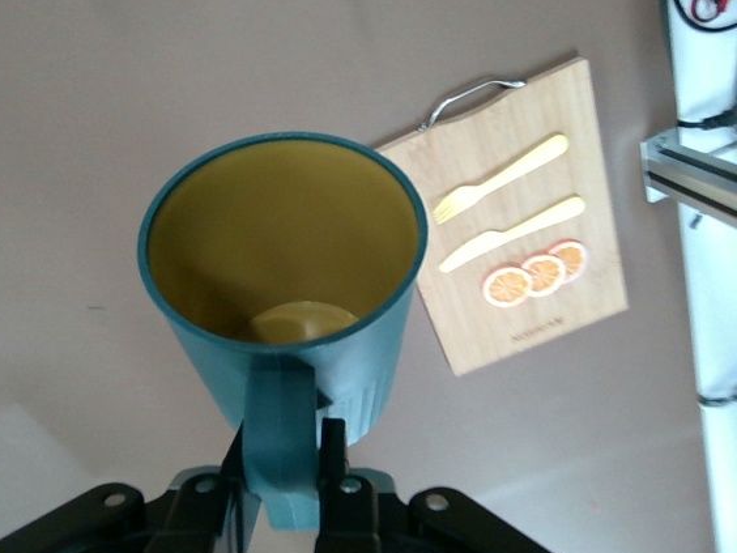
the small teal handle near x=280, y=416 width (real): 1.8 centimeters
camera-nearest of the small teal handle near x=280, y=416 and the cup: the small teal handle
